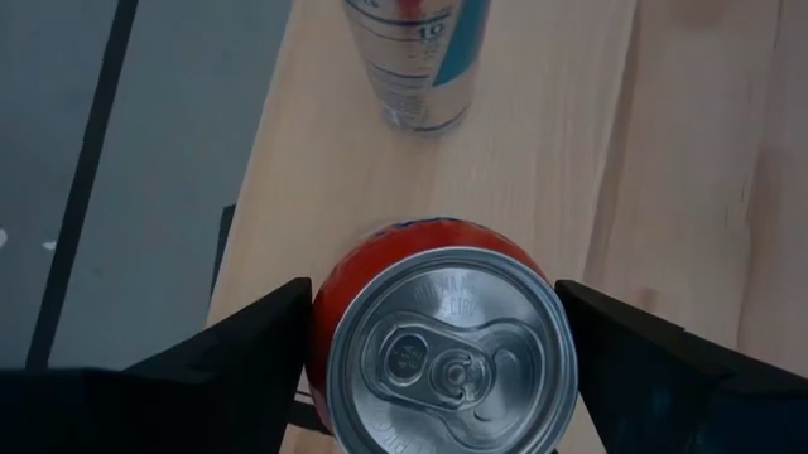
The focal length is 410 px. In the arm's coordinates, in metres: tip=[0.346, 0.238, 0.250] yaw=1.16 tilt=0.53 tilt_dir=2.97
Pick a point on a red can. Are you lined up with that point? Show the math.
Red can: at (441, 366)
Spot straight below the gripper: (444, 302)
Offset right in the picture ≈ 0.000 m
Offset up in the picture ≈ -0.013 m
Picture right, in the arm's axes = (cos(yaw), sin(yaw)) = (cos(1.16), sin(1.16)) = (0.399, 0.917)
Picture up, in the arm's axes = (-sin(yaw), cos(yaw)) = (-0.917, 0.399)
Move = offset right × picture right + offset up × picture up = 0.000 × (0.399, 0.917) + (-0.013) × (-0.917, 0.399) = (0.012, -0.005) m
Target = tip + move = (0.346, 0.238) + (0.012, -0.005) = (0.358, 0.233) m
Distance to move = √(0.012² + (-0.005)²) = 0.013 m
Lined up (within 0.02 m)? 0.013 < 0.02, so yes
